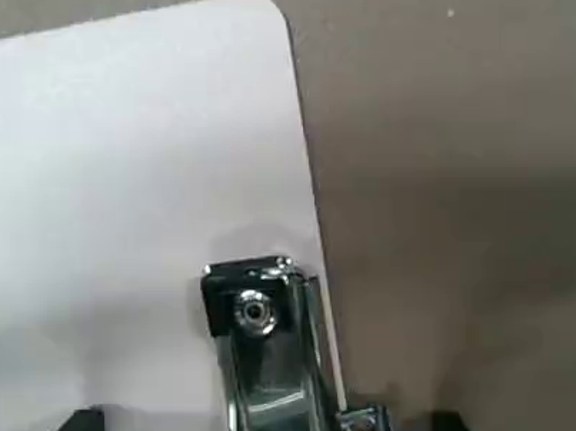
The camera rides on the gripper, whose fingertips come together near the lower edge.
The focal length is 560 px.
For alignment with the metal clip located at x=285, y=417, what lateral step should the arm take?
0.2 in to the right
The metal clip located at x=285, y=417: how far above or below the gripper axis, as the wrist camera sees it?
0.4 in up
So how far away from us is the metal clip located at x=285, y=417 in this picture?
5.2 in
